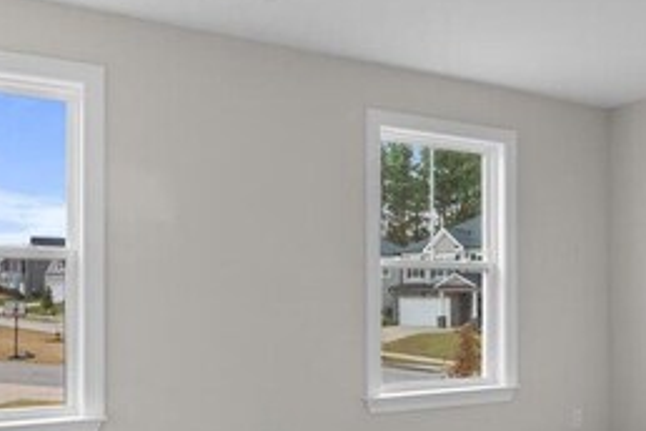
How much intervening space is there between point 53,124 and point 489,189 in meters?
2.61

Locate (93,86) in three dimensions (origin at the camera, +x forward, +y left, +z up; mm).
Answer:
(3894, 1029, 571)

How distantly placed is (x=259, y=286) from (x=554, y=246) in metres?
2.13

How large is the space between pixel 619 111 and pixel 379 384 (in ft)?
8.43

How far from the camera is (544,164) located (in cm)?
527

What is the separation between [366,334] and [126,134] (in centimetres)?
163

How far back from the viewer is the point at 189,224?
405 centimetres

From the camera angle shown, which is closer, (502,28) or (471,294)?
(502,28)

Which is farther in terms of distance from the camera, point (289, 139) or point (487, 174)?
point (487, 174)

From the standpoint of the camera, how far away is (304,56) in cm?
447

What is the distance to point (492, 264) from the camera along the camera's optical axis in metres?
5.08

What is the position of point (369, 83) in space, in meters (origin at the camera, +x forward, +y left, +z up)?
(4.67, -0.27, 0.72)

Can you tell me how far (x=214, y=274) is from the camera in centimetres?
409

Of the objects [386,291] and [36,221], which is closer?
[36,221]

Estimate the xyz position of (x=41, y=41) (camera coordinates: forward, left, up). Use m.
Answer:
(3.82, 1.23, 0.75)

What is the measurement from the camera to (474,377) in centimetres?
503

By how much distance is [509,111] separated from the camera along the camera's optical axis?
516 centimetres

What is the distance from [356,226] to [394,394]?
0.97 metres

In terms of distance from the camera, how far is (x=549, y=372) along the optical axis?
16.9 feet

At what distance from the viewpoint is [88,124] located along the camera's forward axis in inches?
153

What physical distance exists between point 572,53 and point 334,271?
174cm
